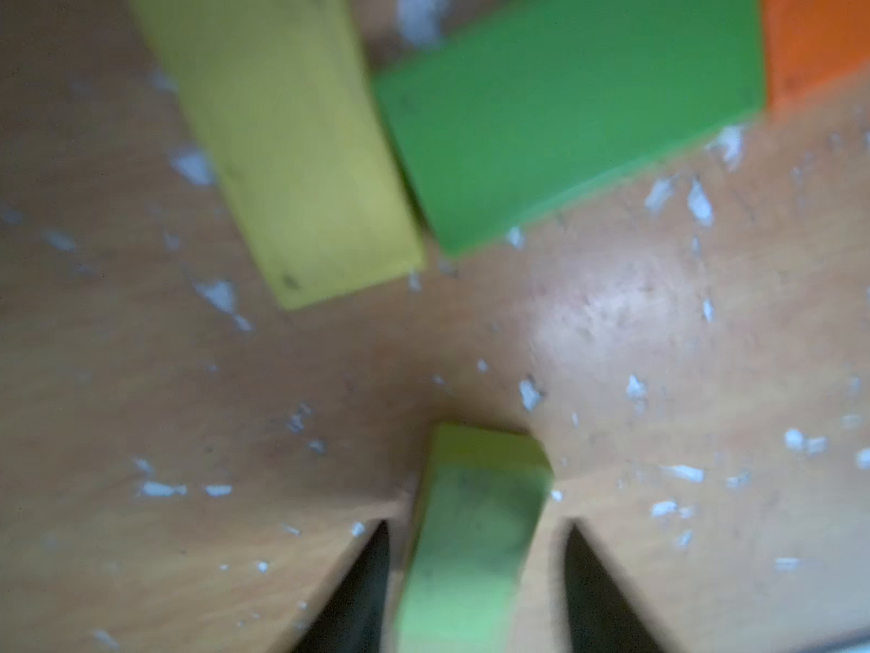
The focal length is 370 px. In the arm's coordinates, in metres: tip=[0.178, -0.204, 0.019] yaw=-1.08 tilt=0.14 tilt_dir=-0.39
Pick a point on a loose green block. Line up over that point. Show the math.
Loose green block: at (472, 537)
Spot straight below the gripper: (470, 537)
Error right in the picture ≈ -0.001 m
Error up in the picture ≈ 0.009 m
Picture right, in the arm's axes = (cos(yaw), sin(yaw)) = (cos(-1.08), sin(-1.08)) = (0.471, -0.882)
Picture up, in the arm's axes = (-sin(yaw), cos(yaw)) = (0.882, 0.471)
Move = error right * picture right + error up * picture up = -0.001 * (0.471, -0.882) + 0.009 * (0.882, 0.471) = (0.007, 0.005) m
Target = tip + move = (0.178, -0.204) + (0.007, 0.005) = (0.185, -0.199) m
Distance to move = sqrt(0.007^2 + 0.005^2) = 0.009 m
Lined up before the move (within 0.02 m)? 0.009 < 0.02, so yes
